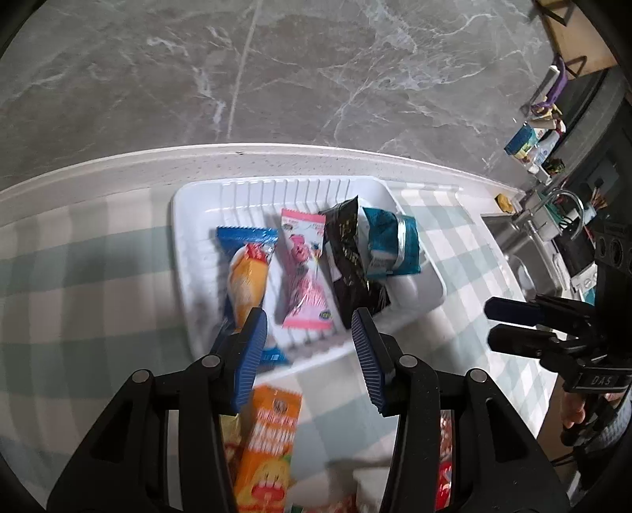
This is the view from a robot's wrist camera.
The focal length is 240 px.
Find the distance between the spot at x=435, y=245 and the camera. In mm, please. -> About 354 mm.
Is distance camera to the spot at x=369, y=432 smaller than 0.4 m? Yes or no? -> Yes.
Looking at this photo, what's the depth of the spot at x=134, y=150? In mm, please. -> About 184 mm.
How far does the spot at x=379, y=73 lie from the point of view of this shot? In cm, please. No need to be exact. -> About 21 cm.
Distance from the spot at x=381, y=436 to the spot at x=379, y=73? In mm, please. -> About 374 mm.
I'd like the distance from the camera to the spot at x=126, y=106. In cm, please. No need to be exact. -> About 14 cm.
